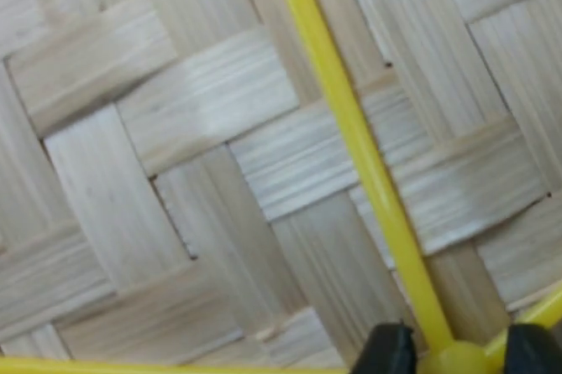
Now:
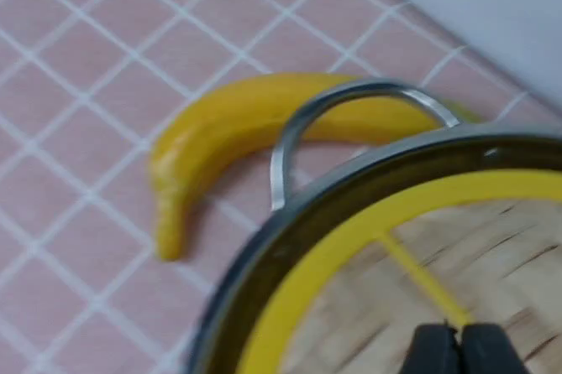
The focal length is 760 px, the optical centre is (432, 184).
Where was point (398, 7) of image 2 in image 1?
out of view
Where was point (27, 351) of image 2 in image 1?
out of view
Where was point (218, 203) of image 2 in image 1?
out of view
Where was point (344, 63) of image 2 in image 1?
out of view
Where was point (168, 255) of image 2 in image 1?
out of view
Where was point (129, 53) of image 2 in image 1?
out of view
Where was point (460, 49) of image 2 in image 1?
out of view
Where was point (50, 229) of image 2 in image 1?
out of view
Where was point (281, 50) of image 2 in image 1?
out of view
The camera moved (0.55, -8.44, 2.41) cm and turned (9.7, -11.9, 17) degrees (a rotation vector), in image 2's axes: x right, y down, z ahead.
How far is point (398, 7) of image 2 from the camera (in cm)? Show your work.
Match in image 1: out of view, so can't triangulate
Estimated depth ≈ 46.2 cm
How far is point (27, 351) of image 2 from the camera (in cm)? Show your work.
Match in image 1: out of view, so can't triangulate
Estimated depth ≈ 39.2 cm
